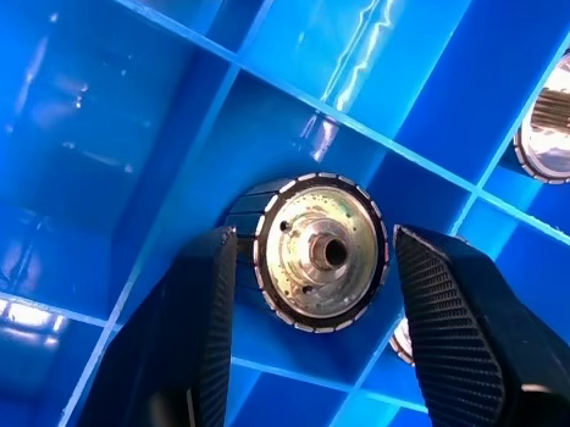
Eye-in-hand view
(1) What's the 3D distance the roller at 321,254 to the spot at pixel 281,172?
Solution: ~0.027m.
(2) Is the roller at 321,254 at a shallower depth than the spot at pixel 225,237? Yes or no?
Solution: No.
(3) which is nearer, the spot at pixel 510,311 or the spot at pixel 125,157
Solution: The spot at pixel 510,311.
